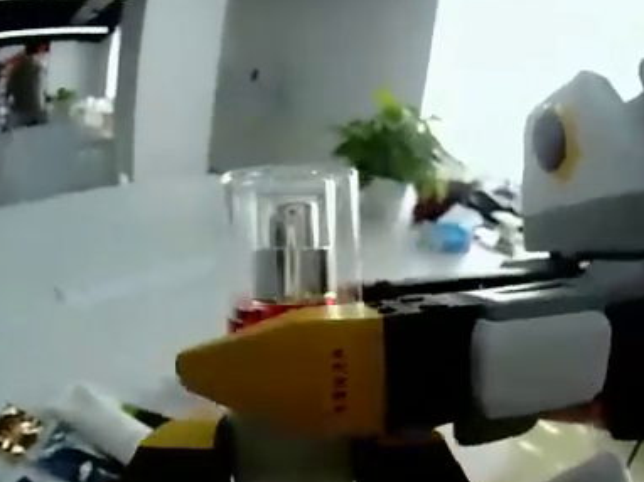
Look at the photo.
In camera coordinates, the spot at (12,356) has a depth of 310mm.
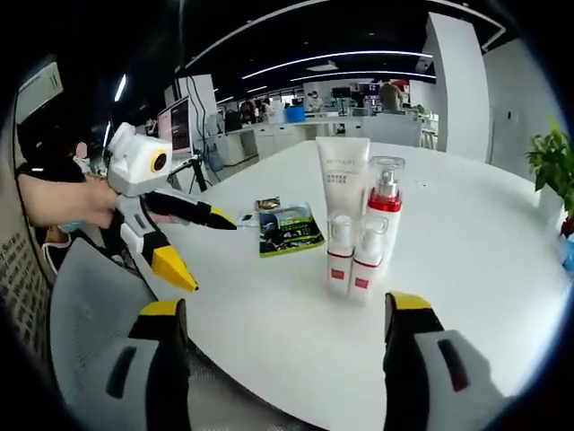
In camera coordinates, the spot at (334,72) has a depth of 4215mm.
